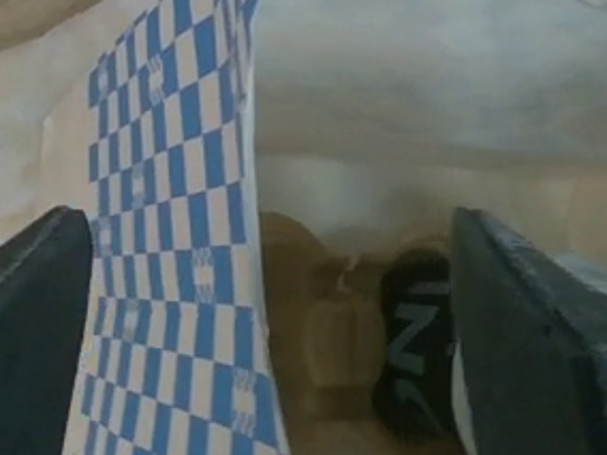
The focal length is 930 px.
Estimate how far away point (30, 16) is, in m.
0.327
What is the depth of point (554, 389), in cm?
9.6
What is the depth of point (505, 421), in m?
0.115
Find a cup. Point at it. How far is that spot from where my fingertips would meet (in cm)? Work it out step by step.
Where the fingertips would meet: at (267, 233), depth ≈ 14.9 cm
Cup: at (409, 336), depth ≈ 37.8 cm
Ahead = object depth - fingertip depth = 37.8 - 14.9 = 22.9 cm
Right of the fingertips ≈ 5.8 cm
Down from the fingertips ≈ 7.2 cm
Distance = √(ahead² + right² + down²) = √(22.9² + 5.8² + 7.2²) = 24.7 cm
